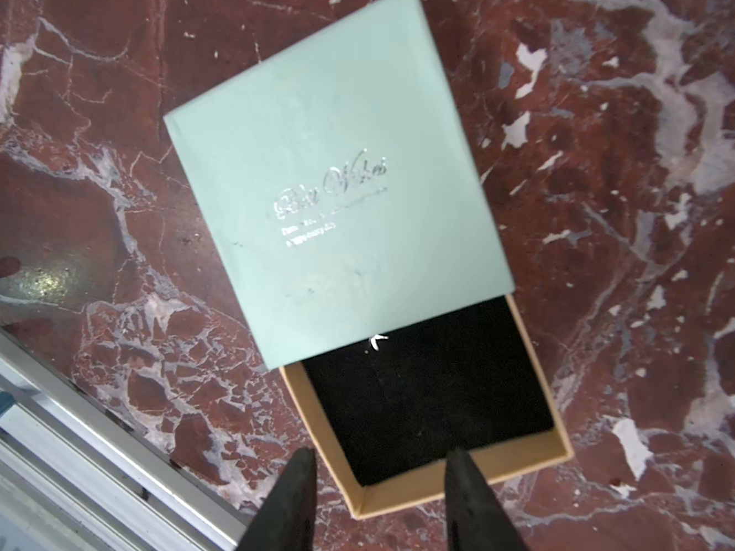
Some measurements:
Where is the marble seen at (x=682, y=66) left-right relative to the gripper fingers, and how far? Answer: 106 mm right
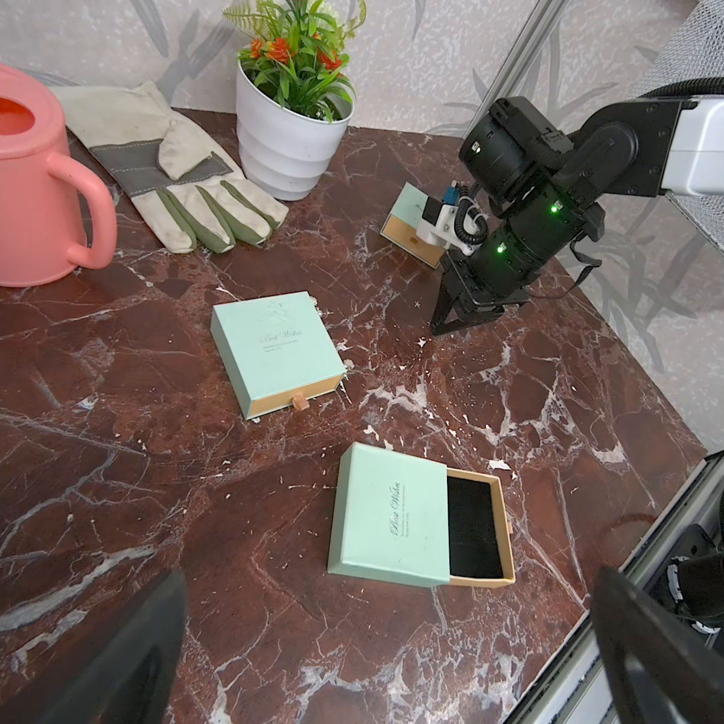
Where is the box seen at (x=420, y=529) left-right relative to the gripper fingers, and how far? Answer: 27 mm right
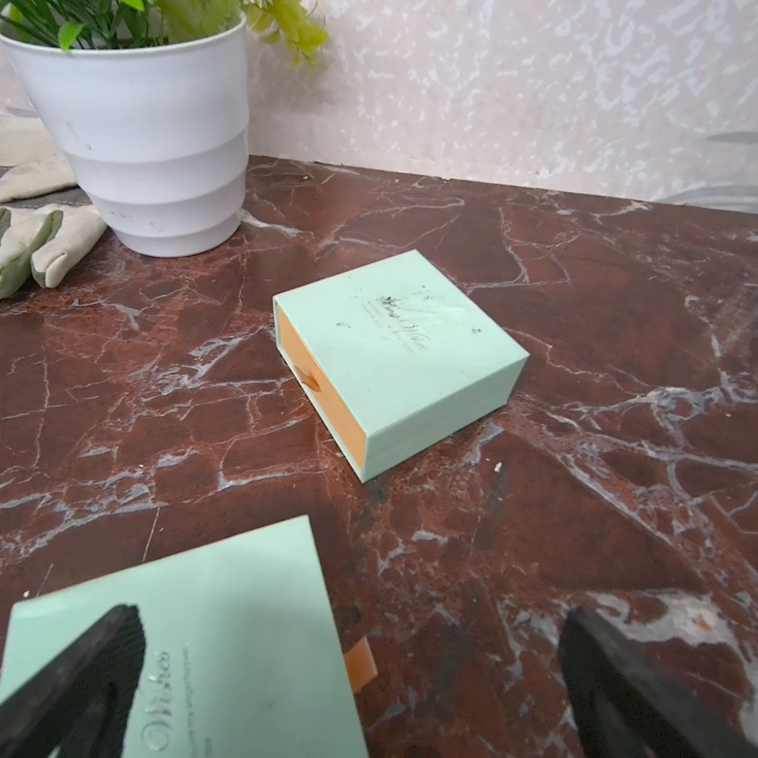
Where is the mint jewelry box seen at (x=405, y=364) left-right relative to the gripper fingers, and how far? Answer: 24 mm right
